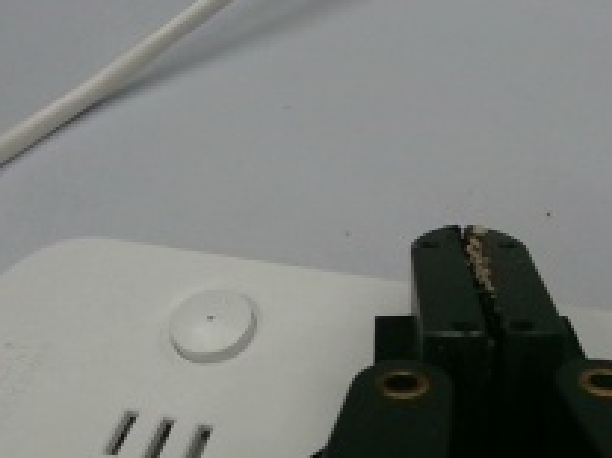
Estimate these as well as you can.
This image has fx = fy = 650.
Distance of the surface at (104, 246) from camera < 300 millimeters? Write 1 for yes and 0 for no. 1
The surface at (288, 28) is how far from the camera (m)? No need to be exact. 0.26 meters
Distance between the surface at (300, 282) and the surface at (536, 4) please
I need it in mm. 198 millimeters
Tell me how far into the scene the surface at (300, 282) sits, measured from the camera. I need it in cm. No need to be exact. 12 centimeters
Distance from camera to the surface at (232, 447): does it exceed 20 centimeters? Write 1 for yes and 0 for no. 0
